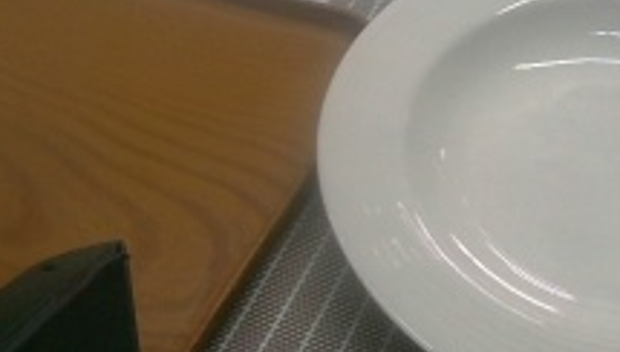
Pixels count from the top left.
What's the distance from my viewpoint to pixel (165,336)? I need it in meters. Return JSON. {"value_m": 0.217}
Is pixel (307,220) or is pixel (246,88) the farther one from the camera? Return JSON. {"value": "pixel (246,88)"}
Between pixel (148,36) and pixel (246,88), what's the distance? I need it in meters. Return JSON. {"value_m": 0.068}
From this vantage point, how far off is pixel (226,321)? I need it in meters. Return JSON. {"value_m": 0.215}
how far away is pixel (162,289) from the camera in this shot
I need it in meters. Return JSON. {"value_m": 0.230}
